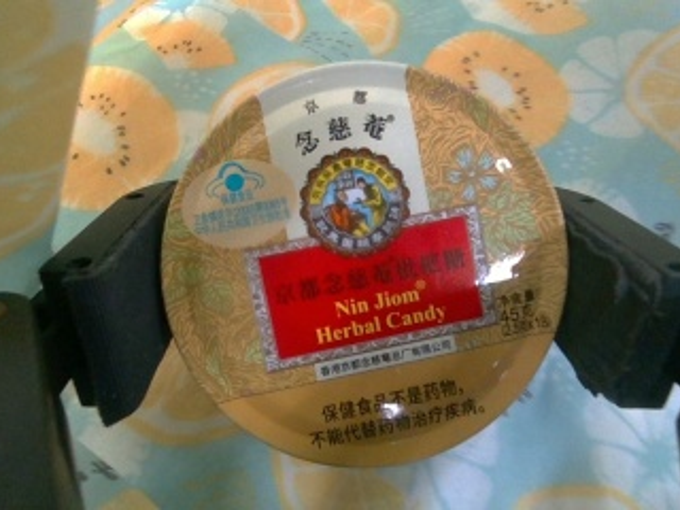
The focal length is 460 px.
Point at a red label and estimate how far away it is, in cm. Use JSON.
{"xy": [347, 302], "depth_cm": 6.9}
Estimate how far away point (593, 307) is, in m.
0.072
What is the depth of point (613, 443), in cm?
10.7
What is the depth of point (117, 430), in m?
0.104
